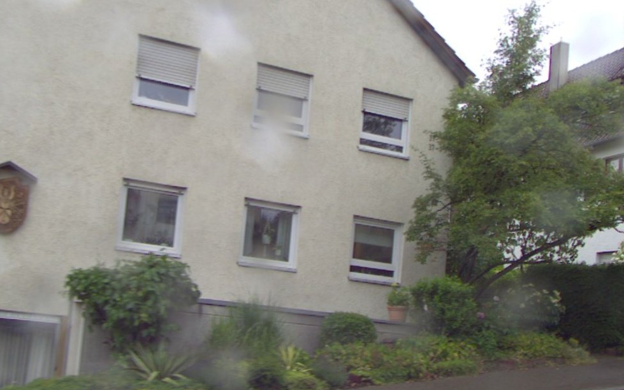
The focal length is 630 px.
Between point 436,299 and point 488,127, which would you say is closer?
point 436,299

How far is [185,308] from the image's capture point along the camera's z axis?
870cm

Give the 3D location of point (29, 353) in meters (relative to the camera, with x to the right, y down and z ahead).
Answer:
(-5.08, 2.71, 10.58)

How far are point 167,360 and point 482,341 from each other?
500cm

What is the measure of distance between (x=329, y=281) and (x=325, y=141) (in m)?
2.76

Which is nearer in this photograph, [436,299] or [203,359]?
[203,359]

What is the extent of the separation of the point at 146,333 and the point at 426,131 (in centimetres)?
807

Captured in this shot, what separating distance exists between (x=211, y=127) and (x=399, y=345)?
5.74 m

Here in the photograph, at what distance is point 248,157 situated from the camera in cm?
1243

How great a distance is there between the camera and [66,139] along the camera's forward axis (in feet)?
36.0

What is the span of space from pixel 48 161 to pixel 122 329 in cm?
405

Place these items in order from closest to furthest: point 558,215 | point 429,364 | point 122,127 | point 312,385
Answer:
point 312,385 < point 429,364 < point 558,215 < point 122,127

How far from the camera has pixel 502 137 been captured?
35.4ft

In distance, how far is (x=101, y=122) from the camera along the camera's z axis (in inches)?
445

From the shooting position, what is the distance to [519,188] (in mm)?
10494

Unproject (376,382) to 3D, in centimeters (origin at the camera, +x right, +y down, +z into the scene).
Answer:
(83, 232, 800)

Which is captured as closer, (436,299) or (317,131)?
(436,299)

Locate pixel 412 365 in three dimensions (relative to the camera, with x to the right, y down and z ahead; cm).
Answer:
(136, 223, 857)

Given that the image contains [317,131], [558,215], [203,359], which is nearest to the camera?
[203,359]

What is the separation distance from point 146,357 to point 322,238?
20.8 feet

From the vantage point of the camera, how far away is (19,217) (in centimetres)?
1047

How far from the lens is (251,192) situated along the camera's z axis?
12.4m

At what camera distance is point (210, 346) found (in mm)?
7707
